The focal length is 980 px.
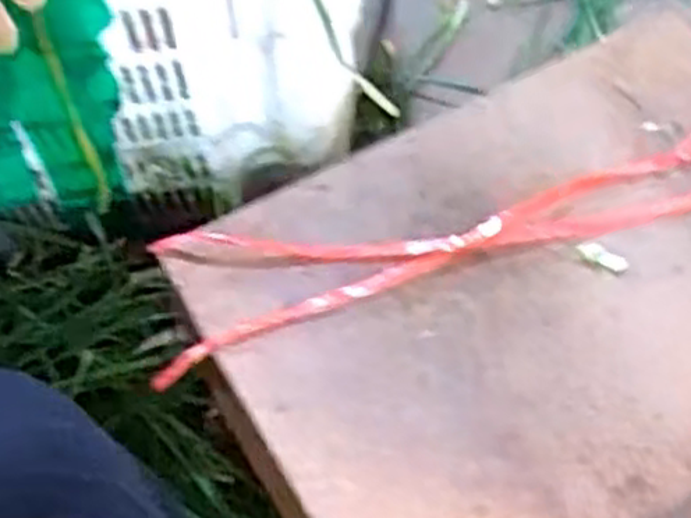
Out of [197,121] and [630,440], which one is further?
[197,121]

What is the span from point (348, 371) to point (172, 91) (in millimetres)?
260

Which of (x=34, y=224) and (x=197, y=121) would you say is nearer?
(x=197, y=121)

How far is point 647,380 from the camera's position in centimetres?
47.5

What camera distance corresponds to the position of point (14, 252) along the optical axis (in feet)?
2.49

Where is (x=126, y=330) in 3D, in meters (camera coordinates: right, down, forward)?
(-0.163, 0.053, 0.733)

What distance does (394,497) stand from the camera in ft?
1.46

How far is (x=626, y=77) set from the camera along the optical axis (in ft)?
1.90

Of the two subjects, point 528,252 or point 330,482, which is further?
point 528,252

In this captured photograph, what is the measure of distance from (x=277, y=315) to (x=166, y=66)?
0.693 ft

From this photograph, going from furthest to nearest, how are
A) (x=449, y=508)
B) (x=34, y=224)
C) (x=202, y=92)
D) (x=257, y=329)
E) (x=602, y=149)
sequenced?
(x=34, y=224) > (x=202, y=92) > (x=602, y=149) > (x=257, y=329) > (x=449, y=508)

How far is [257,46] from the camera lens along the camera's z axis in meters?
0.62

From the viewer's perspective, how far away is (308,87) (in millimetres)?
666

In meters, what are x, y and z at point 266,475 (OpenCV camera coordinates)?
(-0.046, 0.126, 0.573)

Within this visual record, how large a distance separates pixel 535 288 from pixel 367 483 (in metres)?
0.14

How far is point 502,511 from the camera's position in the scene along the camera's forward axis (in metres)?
0.44

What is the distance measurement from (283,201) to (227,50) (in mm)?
133

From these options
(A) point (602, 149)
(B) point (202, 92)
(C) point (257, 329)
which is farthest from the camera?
(B) point (202, 92)

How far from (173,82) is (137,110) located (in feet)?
0.12

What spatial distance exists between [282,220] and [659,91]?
9.36 inches

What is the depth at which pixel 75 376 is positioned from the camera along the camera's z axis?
71.4 cm

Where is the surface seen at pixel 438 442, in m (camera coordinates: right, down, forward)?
(0.044, 0.086, 0.462)

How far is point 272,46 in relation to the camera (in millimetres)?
619
